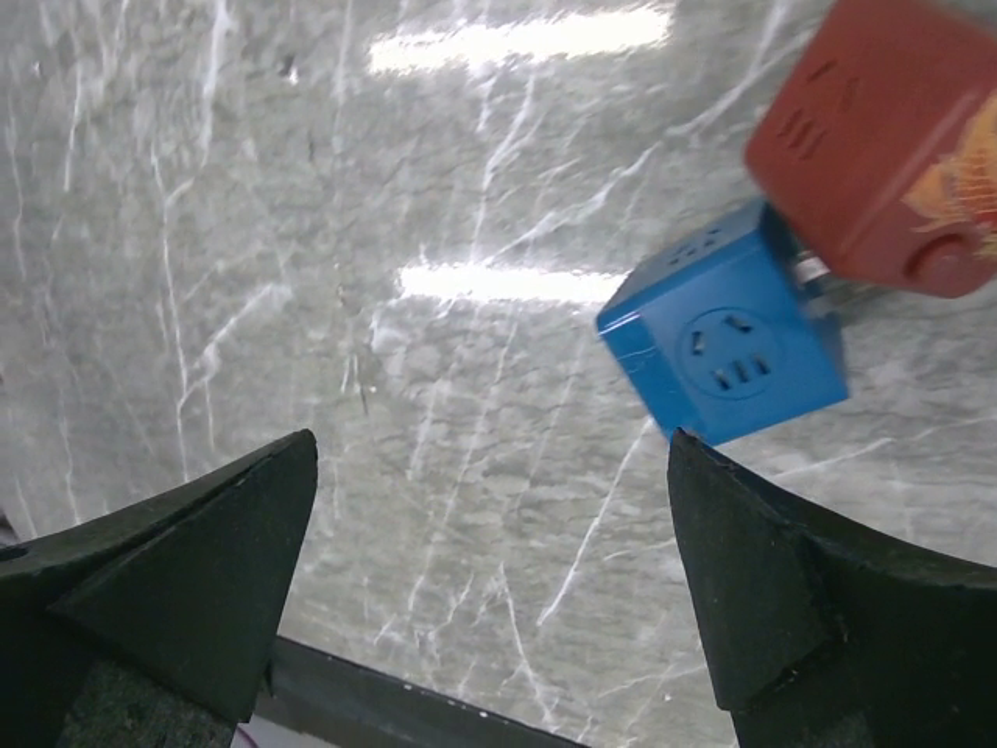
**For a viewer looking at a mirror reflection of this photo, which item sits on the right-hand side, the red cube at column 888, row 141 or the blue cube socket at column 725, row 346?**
the blue cube socket

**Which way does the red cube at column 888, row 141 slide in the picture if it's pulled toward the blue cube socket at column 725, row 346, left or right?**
left

